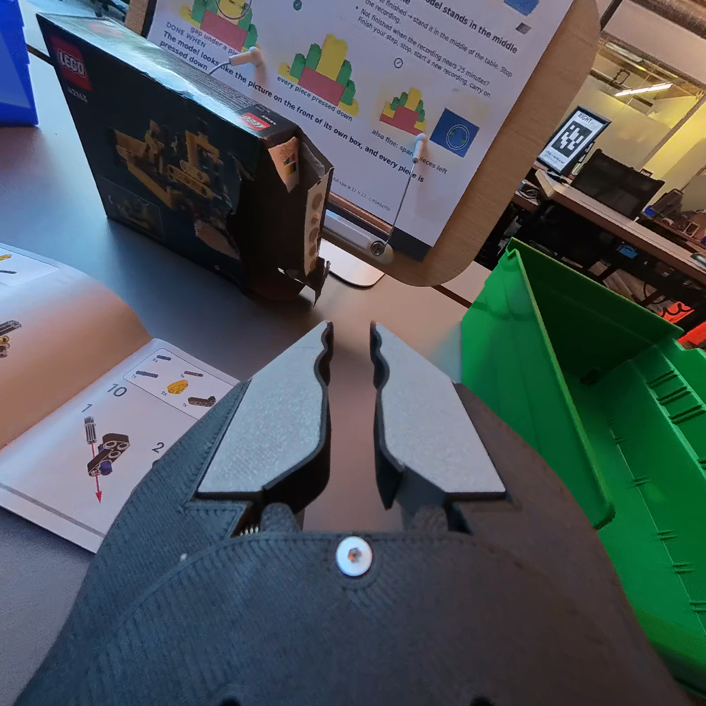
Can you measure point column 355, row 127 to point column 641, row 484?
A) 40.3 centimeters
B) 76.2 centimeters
A)
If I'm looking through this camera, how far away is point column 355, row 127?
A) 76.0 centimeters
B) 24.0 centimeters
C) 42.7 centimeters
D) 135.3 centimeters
B)
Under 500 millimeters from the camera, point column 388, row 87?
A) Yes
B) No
A)
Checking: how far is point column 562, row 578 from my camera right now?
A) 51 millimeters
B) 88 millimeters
A)
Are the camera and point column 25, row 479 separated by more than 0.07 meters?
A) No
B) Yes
B)
